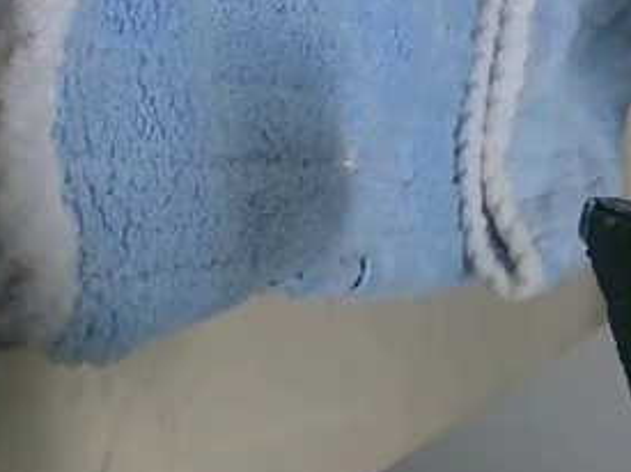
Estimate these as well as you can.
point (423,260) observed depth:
20.1 cm
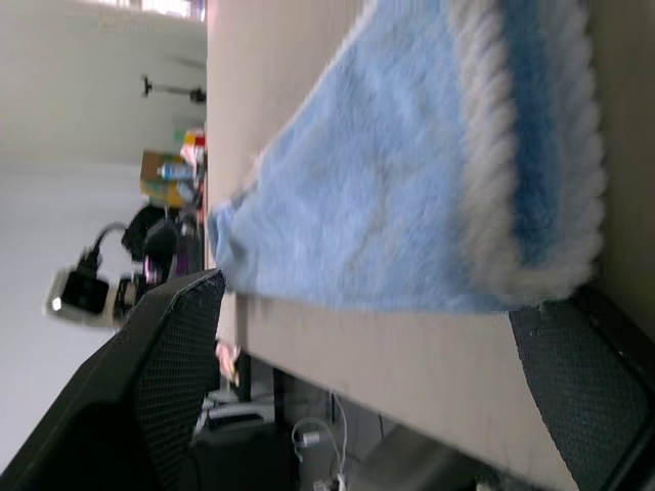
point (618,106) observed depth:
7.1 cm
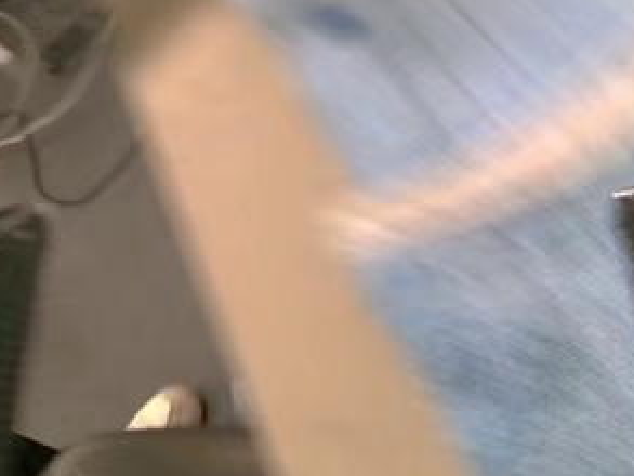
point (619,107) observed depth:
17.6 cm
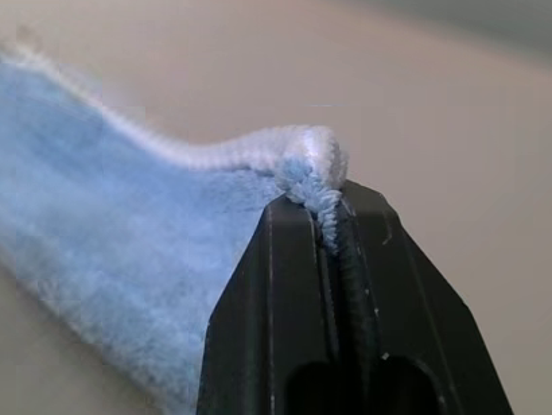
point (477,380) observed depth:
6.1 cm
